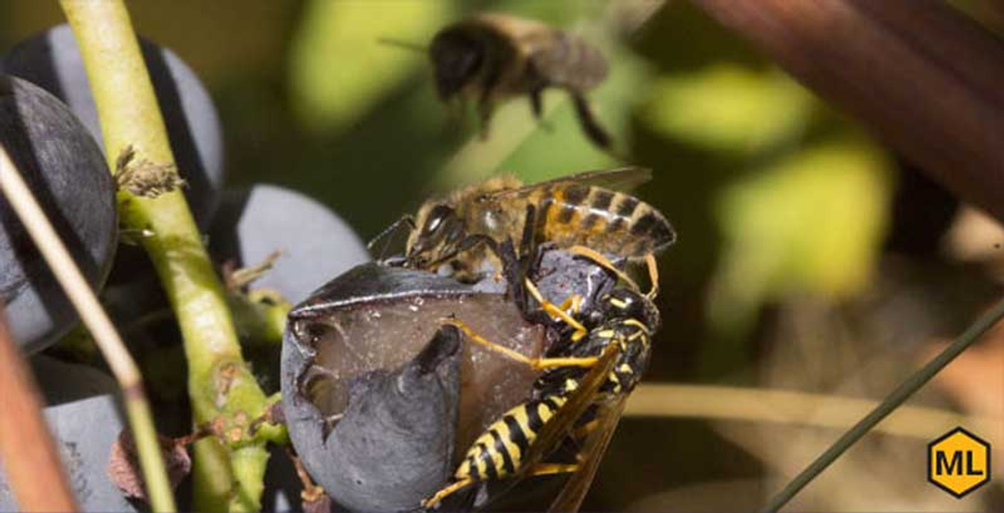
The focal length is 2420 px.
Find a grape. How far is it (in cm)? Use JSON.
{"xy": [285, 235], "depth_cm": 16.9}
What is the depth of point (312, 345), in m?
0.134
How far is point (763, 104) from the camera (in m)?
0.242
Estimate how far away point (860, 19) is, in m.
0.131
